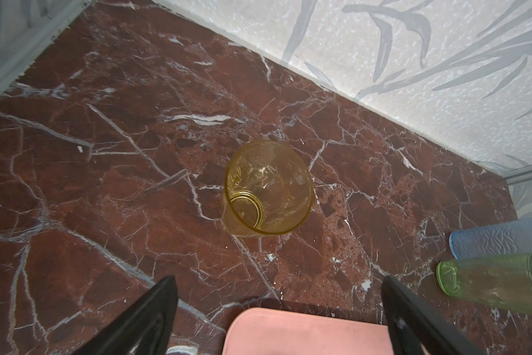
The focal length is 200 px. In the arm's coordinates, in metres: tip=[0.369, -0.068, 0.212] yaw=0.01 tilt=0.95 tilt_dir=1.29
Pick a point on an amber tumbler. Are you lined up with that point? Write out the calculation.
Amber tumbler: pixel (257, 193)
Spot straight below the gripper: (222, 279)
Gap right in the picture ≈ 0.040 m
Gap up in the picture ≈ 0.114 m
Picture right, in the arm's axes = (cos(yaw), sin(yaw)) = (cos(0.01), sin(0.01)) = (1.000, 0.010)
Picture up, in the arm's axes = (-sin(yaw), cos(yaw)) = (-0.010, 1.000)
Move = gap right · picture right + gap up · picture up = 0.040 · (1.000, 0.010) + 0.114 · (-0.010, 1.000) = (0.039, 0.114) m
New position = tip + move = (0.369, -0.068) + (0.039, 0.114) = (0.408, 0.046) m
Distance to move = √(0.039² + 0.114²) = 0.120 m
Lined up (within 0.02 m)? 0.120 ≥ 0.02, so no
